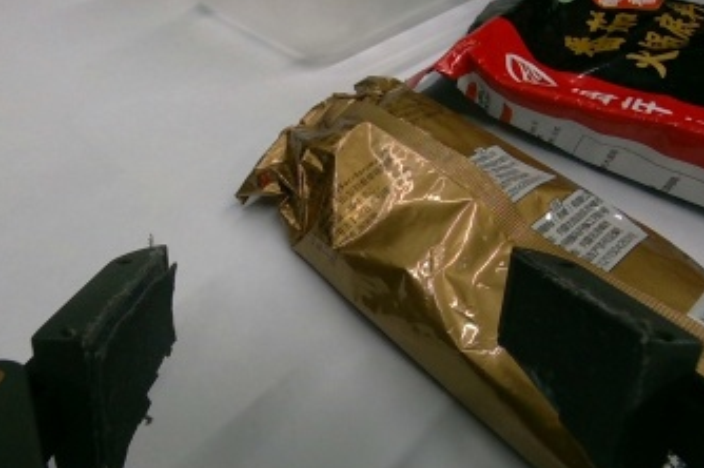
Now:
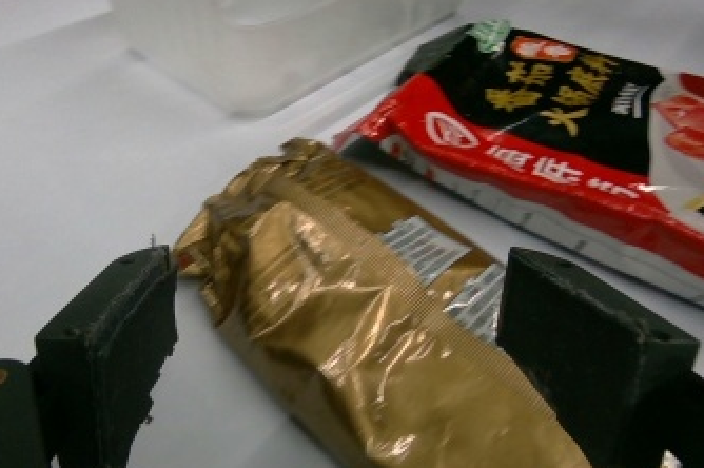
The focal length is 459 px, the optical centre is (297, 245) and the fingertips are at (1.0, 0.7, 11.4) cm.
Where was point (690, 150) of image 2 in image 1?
out of view
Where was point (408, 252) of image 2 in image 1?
[493, 173]
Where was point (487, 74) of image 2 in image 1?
[566, 23]
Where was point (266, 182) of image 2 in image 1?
[343, 111]
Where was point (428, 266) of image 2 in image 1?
[515, 185]
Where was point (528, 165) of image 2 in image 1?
[613, 103]
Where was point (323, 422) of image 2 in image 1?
[410, 325]
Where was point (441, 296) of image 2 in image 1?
[529, 212]
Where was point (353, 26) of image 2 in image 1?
out of view
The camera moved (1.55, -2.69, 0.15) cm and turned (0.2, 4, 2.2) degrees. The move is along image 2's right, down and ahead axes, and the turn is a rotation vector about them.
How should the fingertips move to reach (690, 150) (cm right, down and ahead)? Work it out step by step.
In image 1: out of view, so can't triangulate
Estimated depth ≈ 18.1 cm
Right of the camera ≈ 15.7 cm
Down from the camera ≈ -3.8 cm
From the fingertips = (right, down, depth) - fingertips = (15.7, -3.8, 18.1) - (1.0, 0.7, 11.4) = (14.7, -4.5, 6.7) cm
Between the fingers? no
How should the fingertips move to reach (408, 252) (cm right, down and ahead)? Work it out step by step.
In image 1: (493, 173)
Lens distortion: small
Without the rotation = (493, 173) rotated by (-0.2, -4, -2.2) degrees = (453, 170)
Disparity in y = 170 - 252 = -82 px
Pixels from centre = 170 - 245 = -75 px
Depth = (focal length × move down - pixels from centre × move ahead) / disparity = (459 × (-2.69) - (-75) × 0.15) / (-82) = (-1234.71 - (-11.25)) / (-82) = -1223.46 / (-82) = 14.9 cm
Right of the camera = (x - centre x) × depth / focal length = (408 - 297) × 14.9 / 459 = 3.6 cm
Down from the camera = (y - centre y) × depth / focal length = (252 - 245) × 14.9 / 459 = 0.2 cm
From the fingertips = (right, down, depth) - fingertips = (3.6, 0.2, 14.9) - (1.0, 0.7, 11.4) = (2.6, -0.5, 3.5) cm
Between the fingers? no
